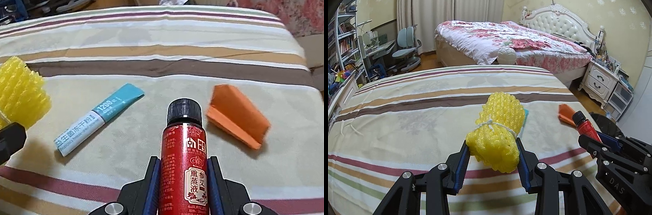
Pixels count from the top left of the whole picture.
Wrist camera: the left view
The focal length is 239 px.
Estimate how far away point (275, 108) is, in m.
0.206
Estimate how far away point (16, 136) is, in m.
0.123
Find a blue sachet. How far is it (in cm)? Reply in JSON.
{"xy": [98, 122], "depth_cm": 18.7}
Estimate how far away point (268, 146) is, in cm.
17.8
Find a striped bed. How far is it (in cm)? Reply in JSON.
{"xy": [145, 42], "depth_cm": 28.8}
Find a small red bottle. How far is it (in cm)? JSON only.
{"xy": [183, 165], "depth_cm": 10.6}
